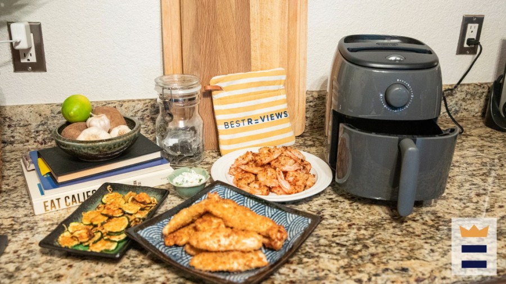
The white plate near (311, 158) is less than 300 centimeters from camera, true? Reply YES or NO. YES
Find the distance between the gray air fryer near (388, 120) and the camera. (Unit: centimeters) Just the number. 118.7
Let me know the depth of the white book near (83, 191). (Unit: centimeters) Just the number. 117.8
